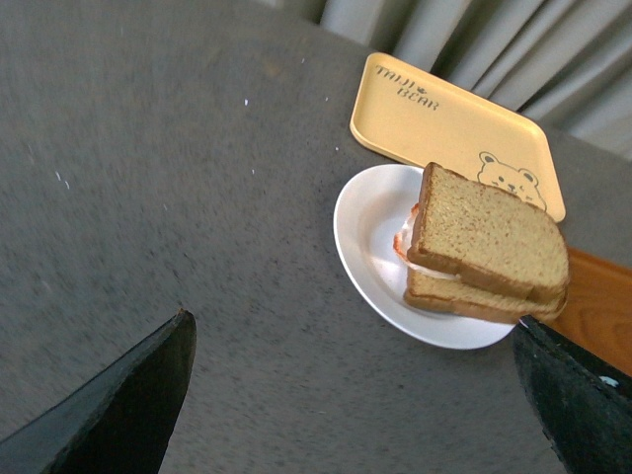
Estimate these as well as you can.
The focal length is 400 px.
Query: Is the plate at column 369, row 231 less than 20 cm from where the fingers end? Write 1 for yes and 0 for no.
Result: 0
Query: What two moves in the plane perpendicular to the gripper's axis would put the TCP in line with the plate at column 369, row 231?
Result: 4.4 cm right and 11.3 cm down
